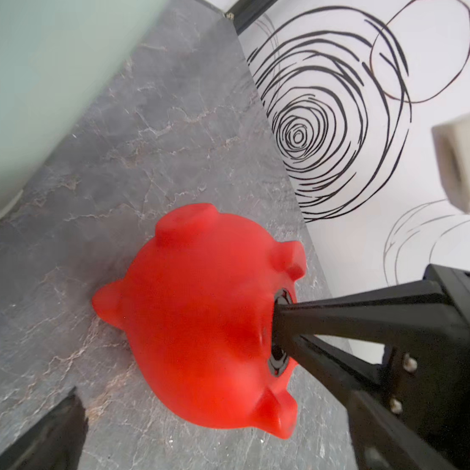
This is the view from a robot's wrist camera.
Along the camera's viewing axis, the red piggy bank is 5 inches out.
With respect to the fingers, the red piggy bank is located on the left.
